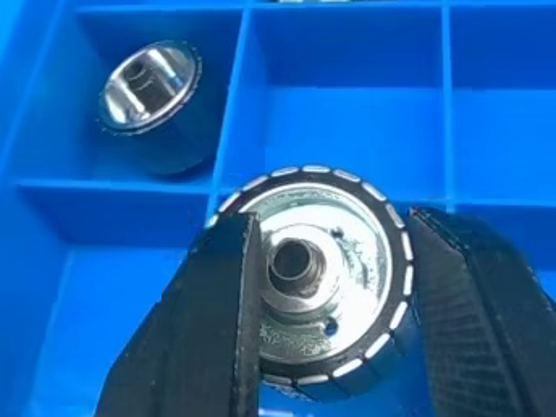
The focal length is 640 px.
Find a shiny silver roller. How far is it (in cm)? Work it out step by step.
Pixel: (338, 322)
Edge pixels: (290, 169), (363, 390)
Size in the image = sqrt((363 - 290)^2 + (390 - 169)^2) = 233 px
Real size: about 3.8 cm
Depth = focal length * real size / size in the image = 640 * 3.8 / 233 = 10.4 cm
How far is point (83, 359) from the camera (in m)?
0.150
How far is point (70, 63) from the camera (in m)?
0.176
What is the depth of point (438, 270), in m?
0.086
